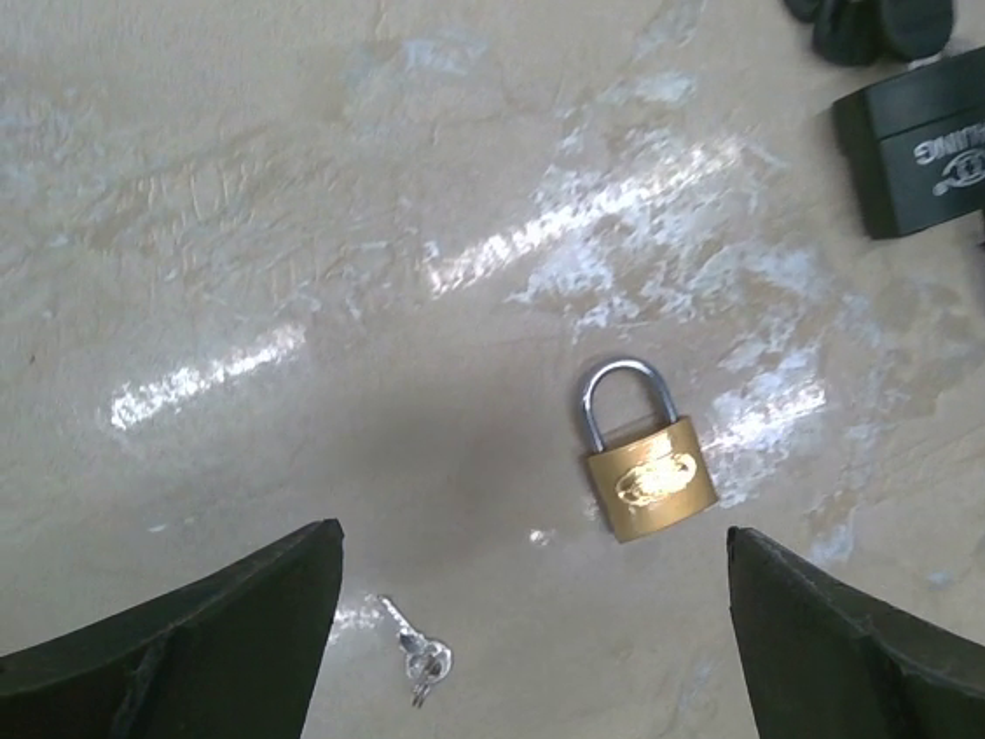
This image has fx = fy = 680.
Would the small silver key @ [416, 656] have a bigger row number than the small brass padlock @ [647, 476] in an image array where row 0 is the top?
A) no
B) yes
B
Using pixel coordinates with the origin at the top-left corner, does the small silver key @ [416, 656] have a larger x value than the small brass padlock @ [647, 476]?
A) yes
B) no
B
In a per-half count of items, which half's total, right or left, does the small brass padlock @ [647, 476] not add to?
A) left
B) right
A
